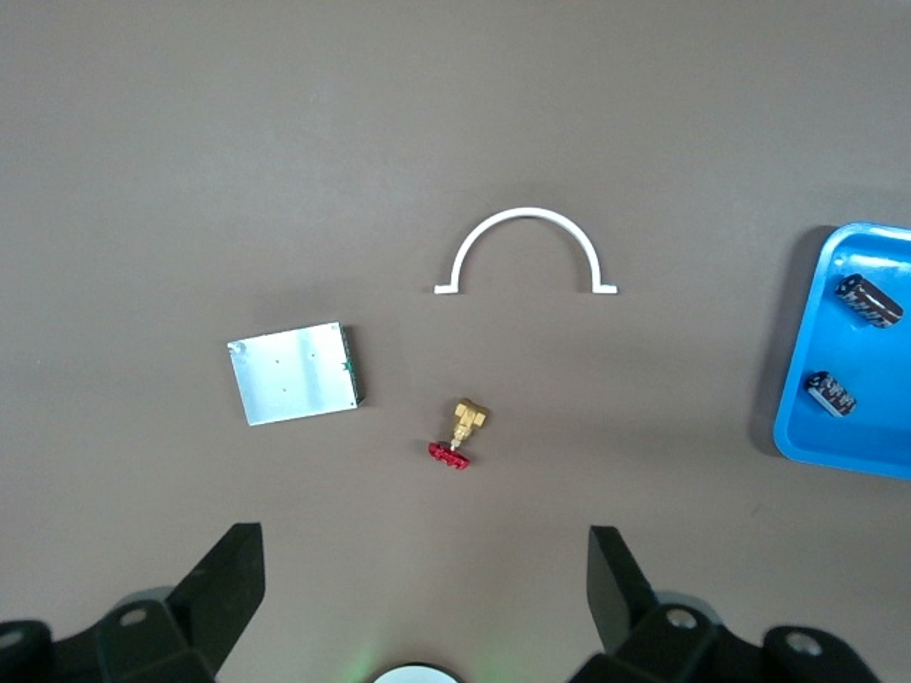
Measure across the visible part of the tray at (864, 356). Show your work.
Physical size ~ 26.3 cm
Edge pixels: (842, 226), (842, 468)
Apparent size = 468 - 226 = 242 px
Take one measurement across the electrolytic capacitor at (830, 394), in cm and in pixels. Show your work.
Physical size ~ 5.5 cm
Edge pixels: (811, 375), (849, 413)
Apparent size = sqrt((849 - 811)**2 + (413 - 375)**2) = 54 px
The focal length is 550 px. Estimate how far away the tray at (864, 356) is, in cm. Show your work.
Distance from the camera = focal length * physical size / apparent size = 550 * 26.3 / 242 = 59.8 cm
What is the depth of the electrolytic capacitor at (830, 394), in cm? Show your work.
Distance from the camera = focal length * physical size / apparent size = 550 * 5.5 / 54 = 56.0 cm
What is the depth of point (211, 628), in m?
0.12
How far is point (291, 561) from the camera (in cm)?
69.2
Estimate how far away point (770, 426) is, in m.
0.63
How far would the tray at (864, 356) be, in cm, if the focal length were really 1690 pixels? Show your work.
Distance from the camera = focal length * physical size / apparent size = 1690 * 26.3 / 242 = 183.7 cm
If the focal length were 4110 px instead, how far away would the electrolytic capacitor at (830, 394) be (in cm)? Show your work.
Distance from the camera = focal length * physical size / apparent size = 4110 * 5.5 / 54 = 418.6 cm
